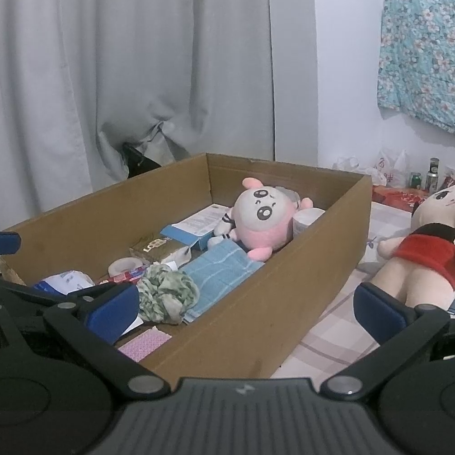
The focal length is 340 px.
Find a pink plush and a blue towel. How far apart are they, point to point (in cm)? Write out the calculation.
Pink plush: pixel (264, 212), depth ≈ 42.1 cm
Blue towel: pixel (223, 267), depth ≈ 38.7 cm
Gap in the image plane ≈ 7.9 cm
Depth gap = 42.1 - 38.7 = 3.4 cm
Total distance = √(gap in the image plane² + depth gap²) = √(7.9² + 3.4²) = 8.6 cm
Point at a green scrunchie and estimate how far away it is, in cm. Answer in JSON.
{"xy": [168, 292], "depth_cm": 31.2}
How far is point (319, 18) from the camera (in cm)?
127.0
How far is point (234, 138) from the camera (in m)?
1.536
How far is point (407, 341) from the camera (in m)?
0.069
